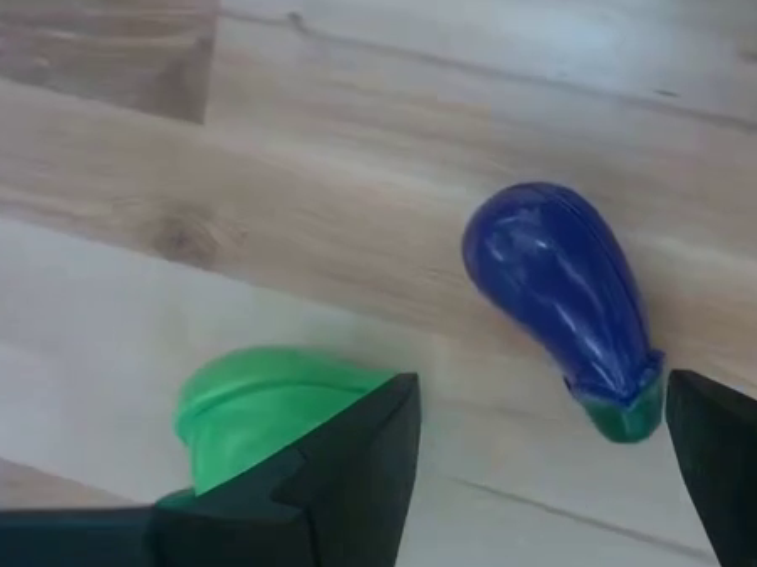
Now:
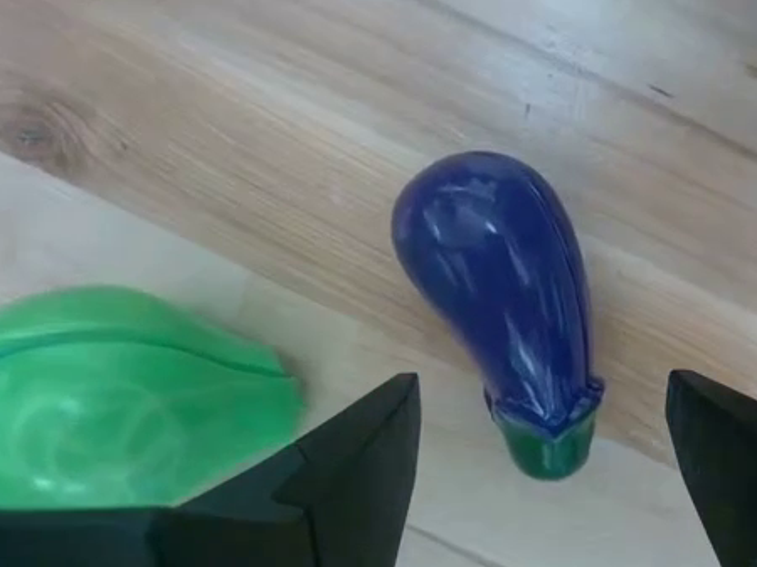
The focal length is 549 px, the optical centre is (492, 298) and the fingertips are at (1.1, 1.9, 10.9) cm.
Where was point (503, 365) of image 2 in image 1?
[574, 354]
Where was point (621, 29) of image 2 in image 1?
[621, 49]
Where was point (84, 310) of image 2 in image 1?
[244, 369]
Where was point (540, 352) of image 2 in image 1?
[602, 338]
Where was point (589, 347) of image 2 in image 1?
[644, 326]
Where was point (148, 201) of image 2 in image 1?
[268, 272]
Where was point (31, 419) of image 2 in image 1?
[231, 456]
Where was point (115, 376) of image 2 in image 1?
[279, 414]
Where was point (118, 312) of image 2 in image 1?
[267, 365]
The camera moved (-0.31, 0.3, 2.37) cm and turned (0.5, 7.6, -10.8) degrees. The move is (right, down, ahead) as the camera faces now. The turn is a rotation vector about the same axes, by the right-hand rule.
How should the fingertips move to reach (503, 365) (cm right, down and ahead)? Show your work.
Match in image 1: (574, 354)
Lens distortion: small
Without the rotation = (574, 354) rotated by (-0.5, -7.6, 10.8) degrees = (489, 366)
Disparity in x = 489 - 503 = -14 px
Pixels from centre = 489 - 492 = -3 px
Depth = (focal length · move right - pixels from centre · move ahead) / disparity = (549 · (-0.31) - (-3) · 2.37) / (-14) = (-170.19 - (-7.11)) / (-14) = -163.08 / (-14) = 11.6 cm
Right of the camera = (x - centre x) · depth / focal length = (503 - 492) · 11.6 / 549 = 0.2 cm
Down from the camera = (y - centre y) · depth / focal length = (365 - 298) · 11.6 / 549 = 1.4 cm
From the fingertips = (right, down, depth) - fingertips = (0.2, 1.4, 11.6) - (1.1, 1.9, 10.9) = (-0.9, -0.5, 0.7) cm
Is that point where the fingertips would close? maybe
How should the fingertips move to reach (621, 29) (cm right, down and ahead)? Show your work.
Match in image 1: (621, 49)
Lens distortion: small
Without the rotation = (621, 49) rotated by (-0.5, -7.6, 10.8) degrees = (588, 82)
Disparity in y = 82 - 29 = 53 px
Pixels from centre = 82 - 298 = -216 px
Depth = (focal length · move down - pixels from centre · move ahead) / disparity = (549 · 0.3 - (-216) · 2.37) / 53 = (164.7 - (-511.92)) / 53 = 676.62 / 53 = 12.8 cm
Right of the camera = (x - centre x) · depth / focal length = (621 - 492) · 12.8 / 549 = 3.0 cm
Down from the camera = (y - centre y) · depth / focal length = (29 - 298) · 12.8 / 549 = -6.3 cm
From the fingertips = (right, down, depth) - fingertips = (3.0, -6.3, 12.8) - (1.1, 1.9, 10.9) = (1.9, -8.2, 1.9) cm
Is that point where the fingertips would close? no
